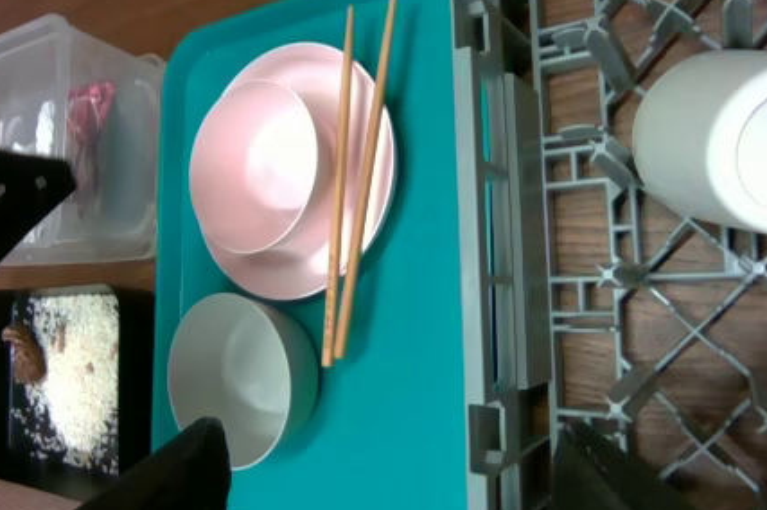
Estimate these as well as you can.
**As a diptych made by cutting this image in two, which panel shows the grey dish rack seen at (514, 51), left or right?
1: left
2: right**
2

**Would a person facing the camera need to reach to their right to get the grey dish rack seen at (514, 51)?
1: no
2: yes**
1

